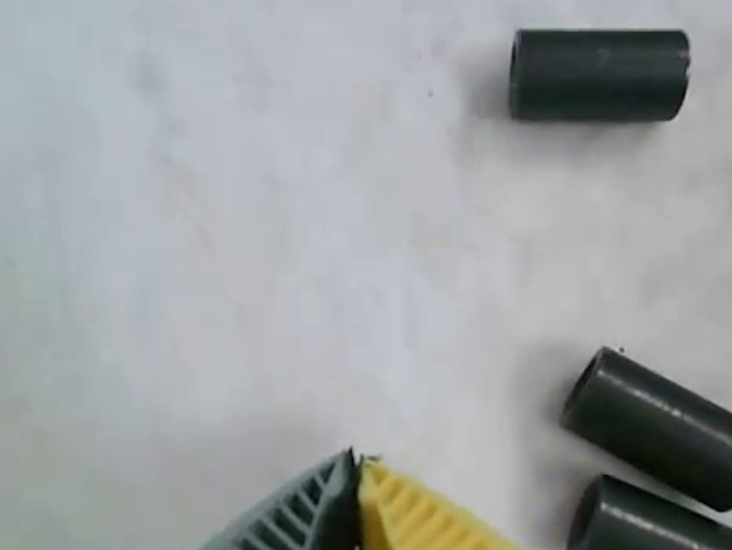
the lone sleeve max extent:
4 cm
